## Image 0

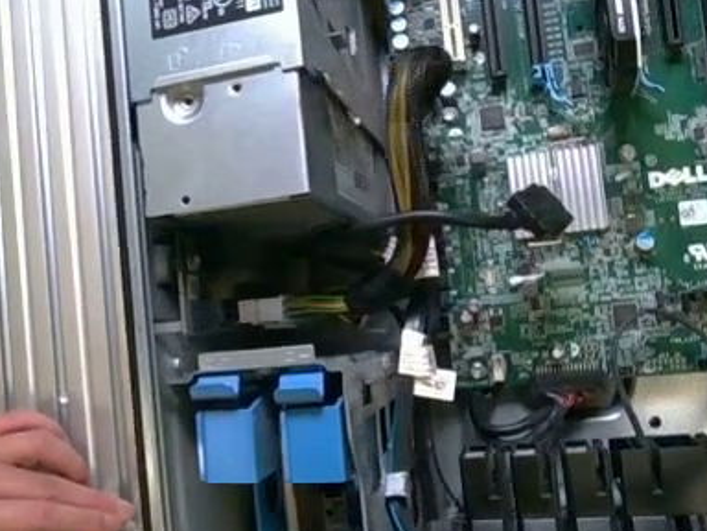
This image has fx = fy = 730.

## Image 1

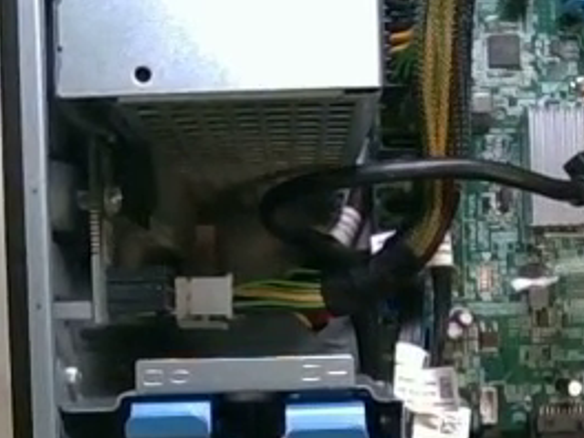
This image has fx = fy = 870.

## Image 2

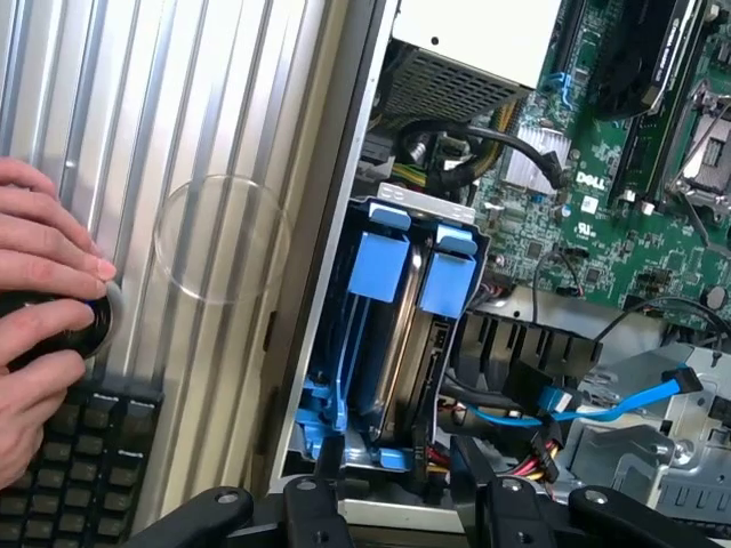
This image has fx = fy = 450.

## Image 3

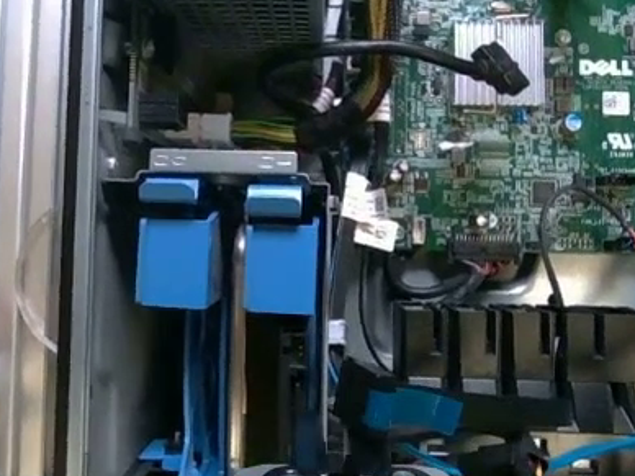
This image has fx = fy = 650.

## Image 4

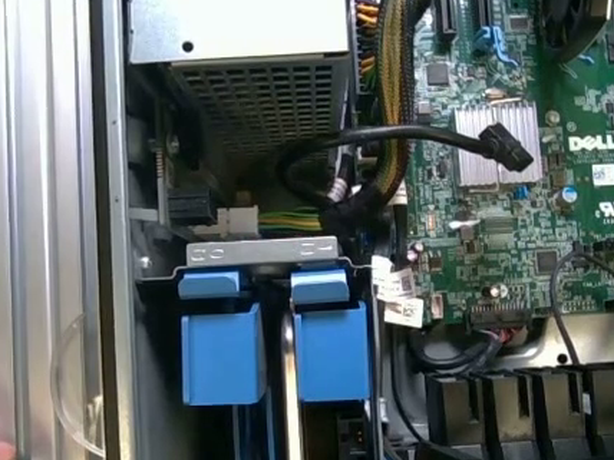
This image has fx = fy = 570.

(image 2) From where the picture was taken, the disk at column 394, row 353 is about 20.4 cm away.
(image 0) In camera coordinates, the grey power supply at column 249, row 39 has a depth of 25.3 cm.
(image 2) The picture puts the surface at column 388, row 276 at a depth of 19.1 cm.
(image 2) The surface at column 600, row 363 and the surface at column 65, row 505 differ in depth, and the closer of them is the surface at column 65, row 505.
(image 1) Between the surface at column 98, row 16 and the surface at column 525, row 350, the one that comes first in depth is the surface at column 98, row 16.
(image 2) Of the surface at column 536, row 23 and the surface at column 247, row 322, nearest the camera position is the surface at column 536, row 23.
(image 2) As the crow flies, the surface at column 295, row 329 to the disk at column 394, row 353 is 5.2 cm.
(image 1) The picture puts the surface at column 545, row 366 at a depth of 31.0 cm.
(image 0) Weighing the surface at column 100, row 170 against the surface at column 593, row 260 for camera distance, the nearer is the surface at column 593, row 260.
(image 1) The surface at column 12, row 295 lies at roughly 16.4 cm from the camera.
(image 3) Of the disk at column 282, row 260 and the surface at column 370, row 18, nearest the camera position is the disk at column 282, row 260.
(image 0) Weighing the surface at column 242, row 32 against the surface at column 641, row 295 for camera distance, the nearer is the surface at column 242, row 32.
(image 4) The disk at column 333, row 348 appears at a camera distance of 16.2 cm.
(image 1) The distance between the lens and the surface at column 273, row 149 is 21.9 cm.
